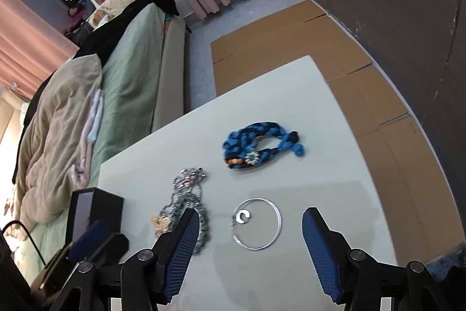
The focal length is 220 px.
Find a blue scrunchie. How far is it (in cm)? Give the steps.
Position in the image: (240, 154)
Edge pixels: (223, 152), (297, 134)
Apparent size = √((297 − 223)² + (152 − 134)²) = 76 px
Real size ≈ 8.1 cm
Depth = focal length × real size ÷ apparent size = 220 × 8.1 ÷ 76 = 23.4 cm
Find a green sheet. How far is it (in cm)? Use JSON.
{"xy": [131, 73], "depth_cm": 62.0}
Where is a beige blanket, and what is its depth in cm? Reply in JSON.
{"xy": [66, 114], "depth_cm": 49.4}
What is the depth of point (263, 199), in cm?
21.2
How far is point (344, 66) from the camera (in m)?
0.752
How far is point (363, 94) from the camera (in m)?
0.675
